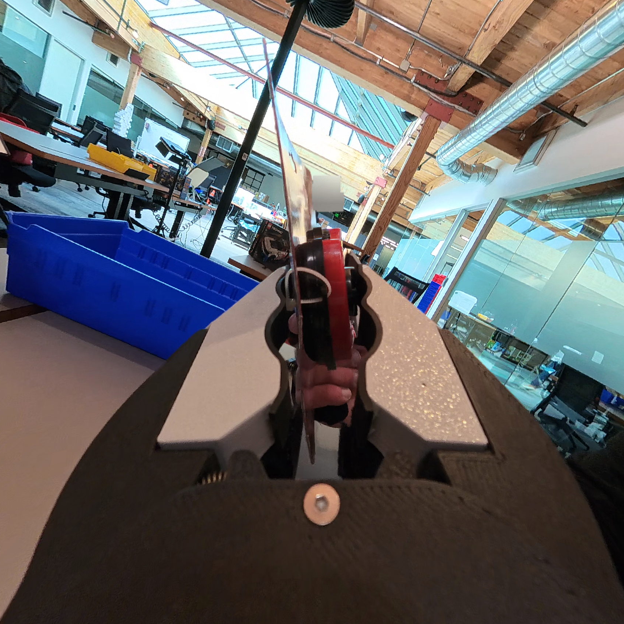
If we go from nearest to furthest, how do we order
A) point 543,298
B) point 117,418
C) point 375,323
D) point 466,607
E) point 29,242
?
point 466,607 → point 117,418 → point 375,323 → point 29,242 → point 543,298

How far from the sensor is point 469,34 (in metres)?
2.815

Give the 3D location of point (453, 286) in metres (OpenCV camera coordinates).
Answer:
(2.007, -0.379, 4.052)

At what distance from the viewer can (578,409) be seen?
2351mm

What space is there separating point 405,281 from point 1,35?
7391 mm

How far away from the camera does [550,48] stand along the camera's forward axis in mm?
2557

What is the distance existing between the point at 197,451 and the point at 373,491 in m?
0.036

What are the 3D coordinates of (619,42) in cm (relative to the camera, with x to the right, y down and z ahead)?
(169.3, -148.4, 148.0)

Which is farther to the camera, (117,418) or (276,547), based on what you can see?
(117,418)

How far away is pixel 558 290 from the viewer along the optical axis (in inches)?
92.14

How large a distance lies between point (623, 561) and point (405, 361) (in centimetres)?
40.4

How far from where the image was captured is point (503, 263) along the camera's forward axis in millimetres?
3272

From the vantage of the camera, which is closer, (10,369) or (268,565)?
(268,565)

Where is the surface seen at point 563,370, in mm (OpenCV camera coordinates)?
(2198, 496, 2504)

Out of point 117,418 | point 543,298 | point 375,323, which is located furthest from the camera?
point 543,298

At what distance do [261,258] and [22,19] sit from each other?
6.923 metres

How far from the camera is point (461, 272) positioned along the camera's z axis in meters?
3.991

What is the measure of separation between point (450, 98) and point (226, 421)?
4.555 m

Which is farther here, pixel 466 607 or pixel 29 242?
pixel 29 242

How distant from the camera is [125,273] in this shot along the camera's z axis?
1.193 ft

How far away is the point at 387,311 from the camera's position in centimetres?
10.0

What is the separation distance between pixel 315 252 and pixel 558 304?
2.935m

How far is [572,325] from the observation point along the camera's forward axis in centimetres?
209.9
